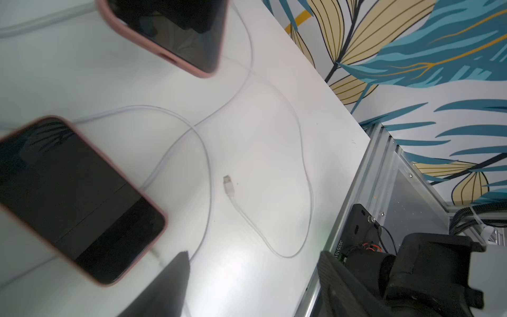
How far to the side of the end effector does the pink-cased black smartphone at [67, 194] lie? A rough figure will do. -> Something like 17 cm left.
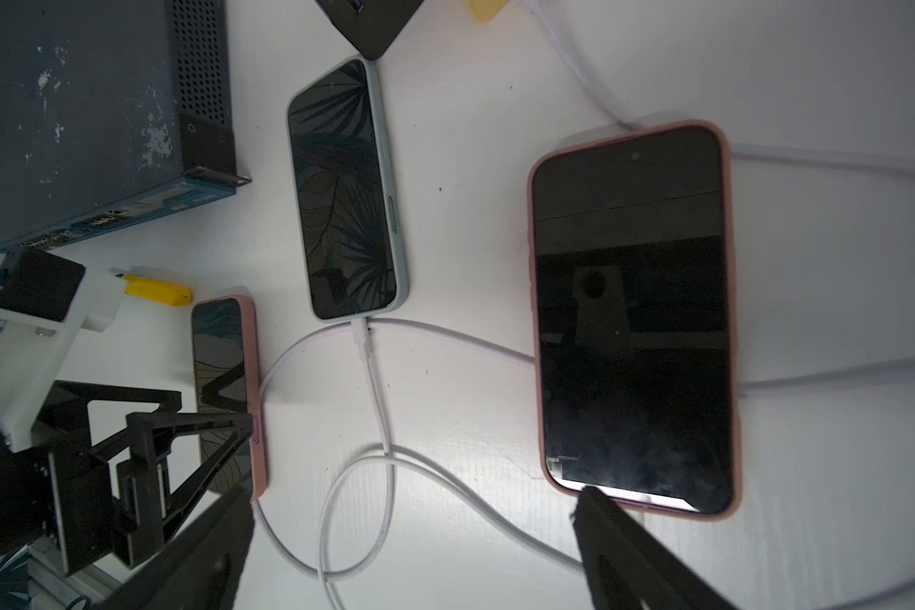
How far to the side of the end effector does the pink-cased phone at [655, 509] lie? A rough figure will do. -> Something like 10 cm right.
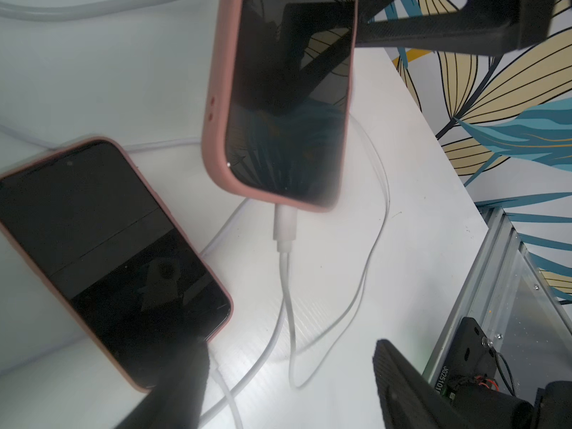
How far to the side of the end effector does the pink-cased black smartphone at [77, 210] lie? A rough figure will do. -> Something like 13 cm left.
